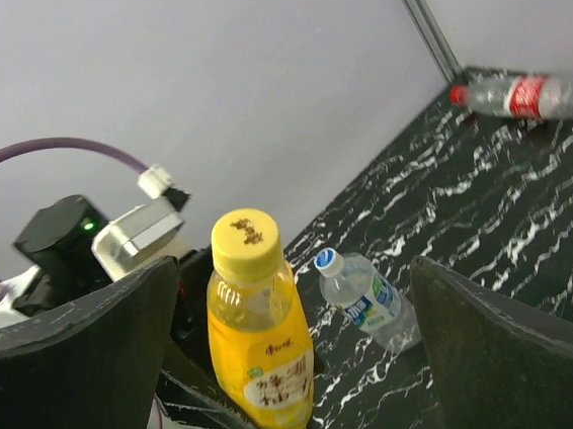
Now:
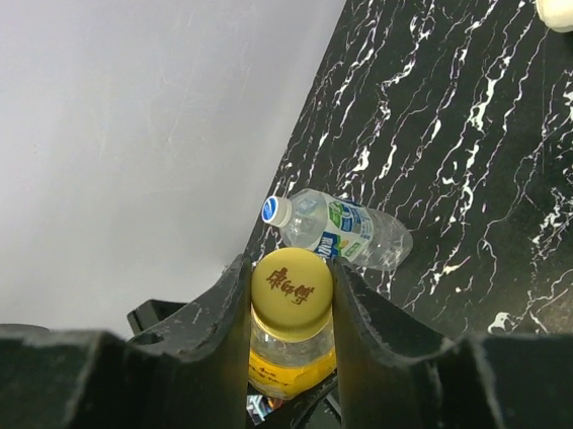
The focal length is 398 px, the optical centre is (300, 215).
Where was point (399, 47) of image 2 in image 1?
[459, 166]
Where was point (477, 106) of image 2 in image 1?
[516, 241]
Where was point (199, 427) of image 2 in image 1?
on the gripper
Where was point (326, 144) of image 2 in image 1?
[365, 220]
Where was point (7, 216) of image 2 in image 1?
[63, 168]
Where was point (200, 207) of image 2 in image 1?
hidden
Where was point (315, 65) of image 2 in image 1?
[375, 150]
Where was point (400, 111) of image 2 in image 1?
[444, 219]
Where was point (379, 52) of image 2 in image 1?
[439, 163]
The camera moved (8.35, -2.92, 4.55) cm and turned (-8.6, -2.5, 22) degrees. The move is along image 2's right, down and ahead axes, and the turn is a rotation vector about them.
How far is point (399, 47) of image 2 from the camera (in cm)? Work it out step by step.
In image 1: (459, 166)
Lens distortion: small
Corrected for the turn = (459, 166) rotated by (8.6, 2.5, -22) degrees = (443, 40)
Shift in x = 443 − 399 = 44 px
Pixels from centre = 443 − 300 = 143 px
Depth = (focal length × move right − pixels from centre × move ahead) / shift = (398 × 8.35 − 143 × 4.55) / 44 = (3323.3 − 650.65) / 44 = 2672.65 / 44 = 60.7 cm
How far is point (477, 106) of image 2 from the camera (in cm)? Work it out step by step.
In image 1: (516, 241)
Lens distortion: small
Corrected for the turn = (516, 241) rotated by (8.6, 2.5, -22) degrees = (525, 93)
Shift in x = 525 − 477 = 48 px
Pixels from centre = 525 − 300 = 225 px
Depth = (focal length × move right − pixels from centre × move ahead) / shift = (398 × 8.35 − 225 × 4.55) / 48 = (3323.3 − 1023.75) / 48 = 2299.55 / 48 = 47.9 cm
